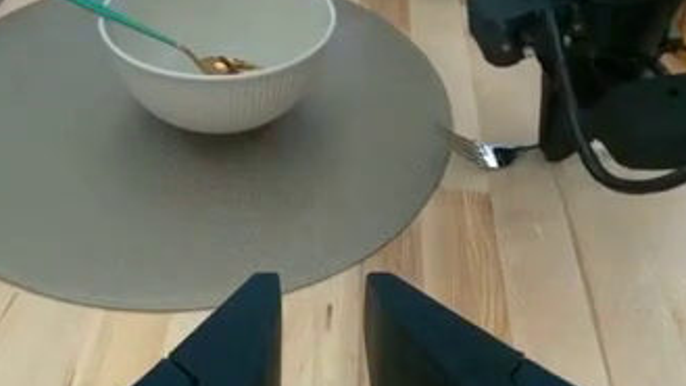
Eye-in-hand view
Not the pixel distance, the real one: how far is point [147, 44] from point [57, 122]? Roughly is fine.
0.08 metres.
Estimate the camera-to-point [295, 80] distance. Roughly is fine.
0.40 metres.
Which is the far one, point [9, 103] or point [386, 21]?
Point [386, 21].
